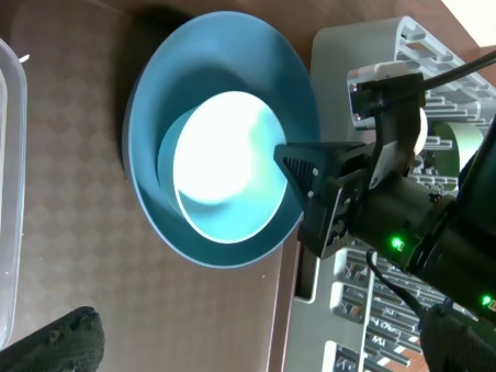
Distance of the cup seen at (x=218, y=173) from the gripper fingertips? Use inches. A rough figure will do. 9 inches.
